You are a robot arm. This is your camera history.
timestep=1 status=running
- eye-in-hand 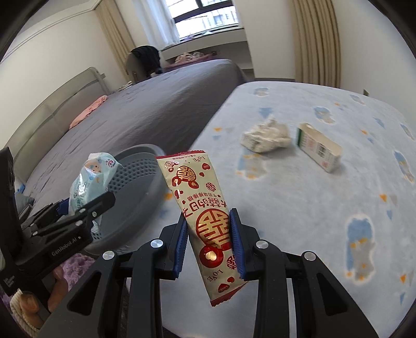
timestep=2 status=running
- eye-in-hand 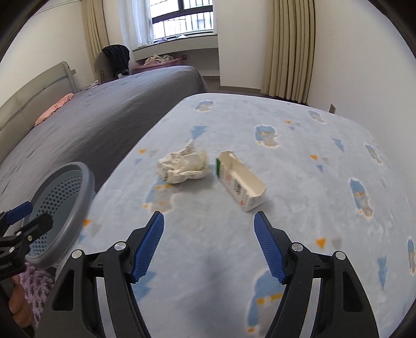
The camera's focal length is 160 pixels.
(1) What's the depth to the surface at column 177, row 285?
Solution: It's about 14.4 cm away.
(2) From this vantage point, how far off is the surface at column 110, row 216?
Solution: The depth is 20.5 cm.
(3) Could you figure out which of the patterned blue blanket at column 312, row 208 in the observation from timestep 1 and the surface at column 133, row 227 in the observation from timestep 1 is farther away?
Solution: The surface at column 133, row 227 in the observation from timestep 1 is the more distant one.
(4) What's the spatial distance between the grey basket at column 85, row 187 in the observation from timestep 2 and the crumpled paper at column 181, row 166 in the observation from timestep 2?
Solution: That's roughly 18.6 cm.
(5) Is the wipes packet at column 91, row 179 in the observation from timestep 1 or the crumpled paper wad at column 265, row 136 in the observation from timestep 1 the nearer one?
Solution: It looks like the wipes packet is nearer.
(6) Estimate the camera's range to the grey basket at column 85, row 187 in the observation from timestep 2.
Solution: Its depth is about 22.3 cm.
